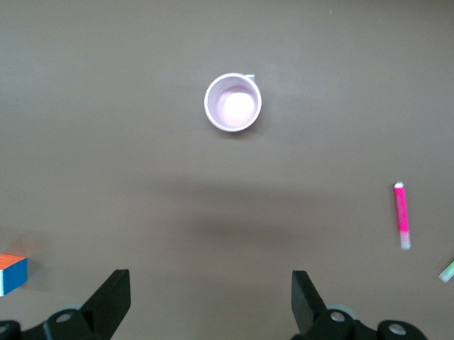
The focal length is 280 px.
The remaining forward travel before the fingers are even with the pale pink cup is 37.1 centimeters.
The end effector points straight at the pale pink cup after shifting 1.8 centimeters to the right and 16.2 centimeters up.
